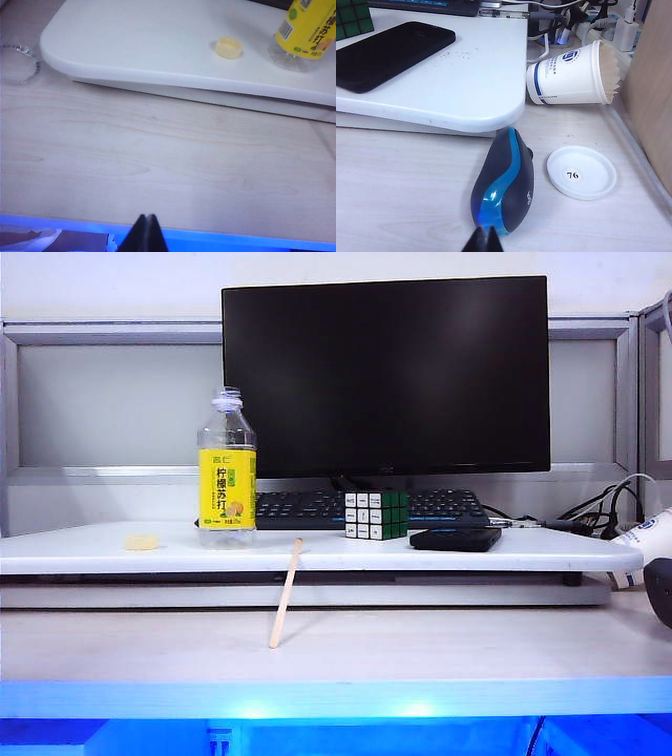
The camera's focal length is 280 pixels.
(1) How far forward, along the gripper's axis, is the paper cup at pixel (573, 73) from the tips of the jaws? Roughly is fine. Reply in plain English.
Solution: Estimated 24 cm.
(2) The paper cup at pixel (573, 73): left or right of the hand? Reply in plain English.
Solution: Should be right.
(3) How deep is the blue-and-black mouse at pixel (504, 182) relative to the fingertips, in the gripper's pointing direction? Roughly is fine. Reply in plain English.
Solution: 9 cm more.
